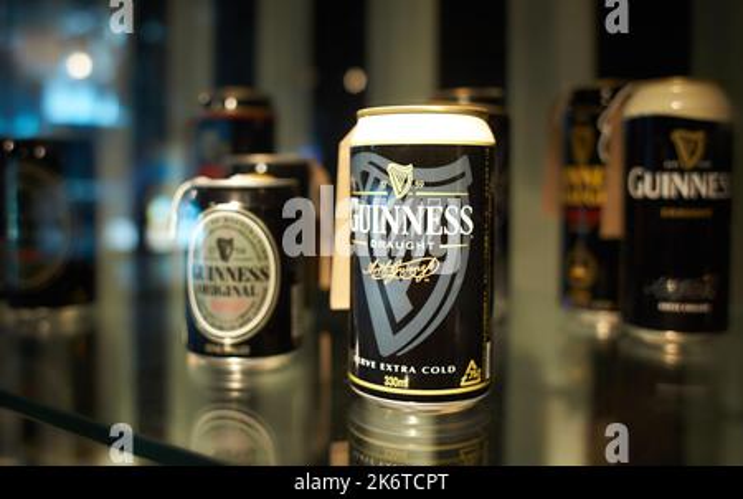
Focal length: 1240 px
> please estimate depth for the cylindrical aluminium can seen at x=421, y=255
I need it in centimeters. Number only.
54.3
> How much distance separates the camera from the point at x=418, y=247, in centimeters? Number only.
54.2
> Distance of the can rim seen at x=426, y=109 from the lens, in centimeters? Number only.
54.2
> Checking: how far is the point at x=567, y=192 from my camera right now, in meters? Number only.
0.746
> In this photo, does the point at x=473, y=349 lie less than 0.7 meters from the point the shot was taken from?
yes
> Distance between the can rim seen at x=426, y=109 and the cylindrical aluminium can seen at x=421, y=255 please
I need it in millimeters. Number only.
63
